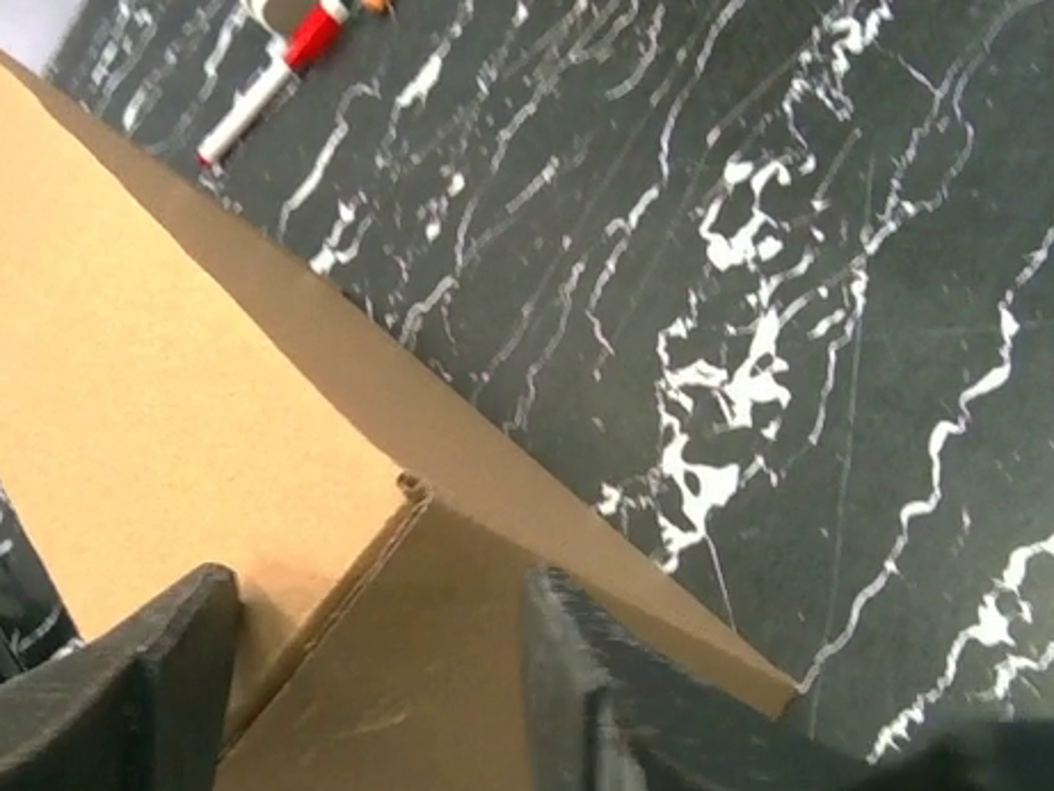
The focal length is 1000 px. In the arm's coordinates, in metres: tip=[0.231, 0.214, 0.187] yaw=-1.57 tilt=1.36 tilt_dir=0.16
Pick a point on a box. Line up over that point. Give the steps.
Box: at (211, 421)
Where the gripper would land: (372, 584)
Error right in the image ≈ -0.028 m
Error up in the image ≈ 0.033 m
Image right, in the arm's axes = (cos(yaw), sin(yaw)) = (cos(-1.57), sin(-1.57)) = (0.001, -1.000)
Image up, in the arm's axes = (-sin(yaw), cos(yaw)) = (1.000, 0.001)
Move = error right × image right + error up × image up = -0.028 × (0.001, -1.000) + 0.033 × (1.000, 0.001) = (0.033, 0.028) m
New position = tip + move = (0.231, 0.214) + (0.033, 0.028) = (0.264, 0.242) m
Distance to move = √(0.033² + 0.028²) = 0.043 m
Lined up already (within 0.02 m)? 0.043 ≥ 0.02, so no
